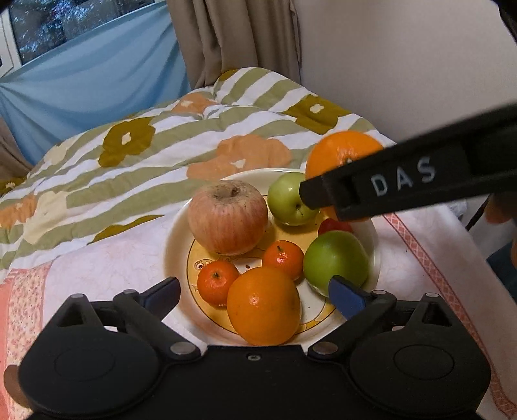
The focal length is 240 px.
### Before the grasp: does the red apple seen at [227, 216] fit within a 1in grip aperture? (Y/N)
N

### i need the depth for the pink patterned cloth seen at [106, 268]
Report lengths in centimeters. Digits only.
24.7

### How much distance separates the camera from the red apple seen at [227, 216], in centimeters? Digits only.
18.9

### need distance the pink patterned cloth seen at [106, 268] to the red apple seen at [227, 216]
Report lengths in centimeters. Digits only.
17.6

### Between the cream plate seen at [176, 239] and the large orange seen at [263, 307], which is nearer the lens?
large orange

